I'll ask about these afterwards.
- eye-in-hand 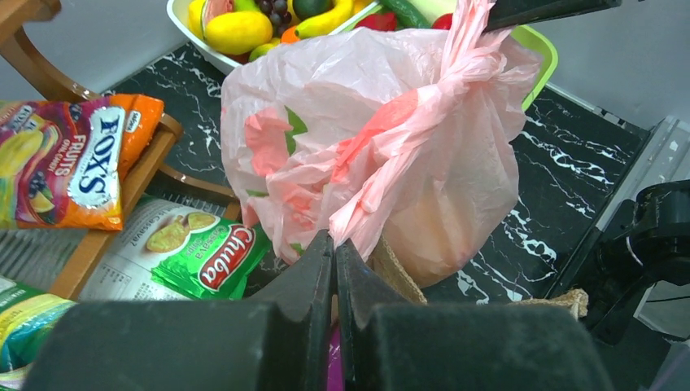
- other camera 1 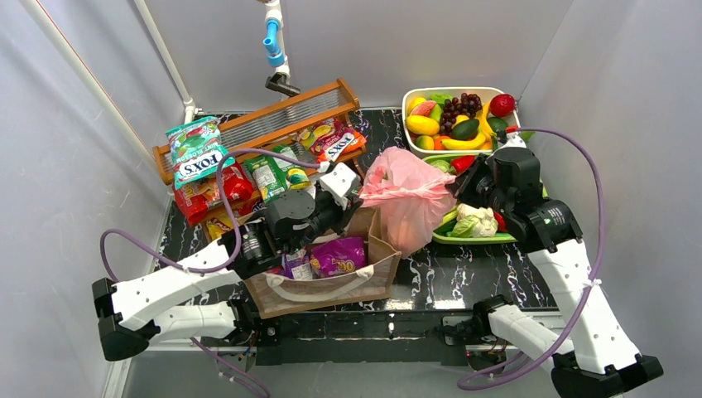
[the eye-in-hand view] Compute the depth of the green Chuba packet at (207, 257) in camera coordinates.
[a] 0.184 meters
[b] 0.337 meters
b
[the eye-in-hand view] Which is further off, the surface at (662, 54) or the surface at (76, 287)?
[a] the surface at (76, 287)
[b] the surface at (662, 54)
b
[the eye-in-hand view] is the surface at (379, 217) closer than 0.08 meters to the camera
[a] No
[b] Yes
a
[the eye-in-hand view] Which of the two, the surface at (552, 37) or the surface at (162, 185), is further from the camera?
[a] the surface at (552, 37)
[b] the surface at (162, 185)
a
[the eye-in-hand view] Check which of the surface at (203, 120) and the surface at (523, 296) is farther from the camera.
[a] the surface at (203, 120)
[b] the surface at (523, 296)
a
